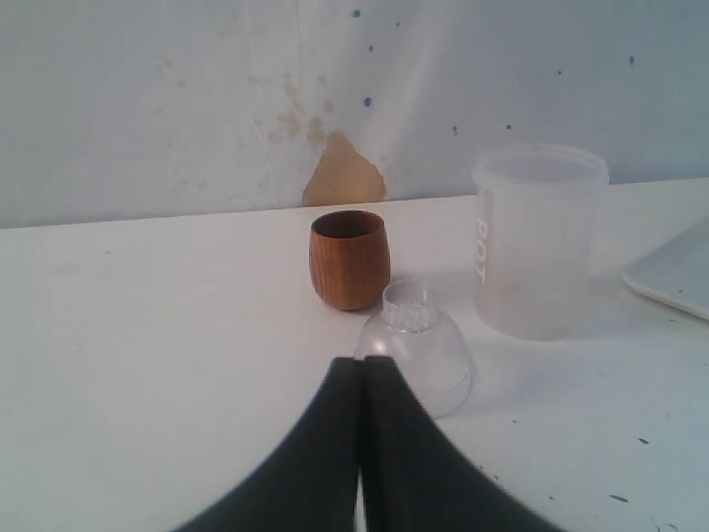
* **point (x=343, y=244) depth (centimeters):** 46.5
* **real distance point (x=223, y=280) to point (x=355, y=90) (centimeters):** 27.3
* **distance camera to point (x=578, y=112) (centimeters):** 68.9
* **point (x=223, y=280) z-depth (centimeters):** 54.9
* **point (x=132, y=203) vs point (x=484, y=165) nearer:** point (x=484, y=165)
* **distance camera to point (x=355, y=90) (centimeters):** 64.5
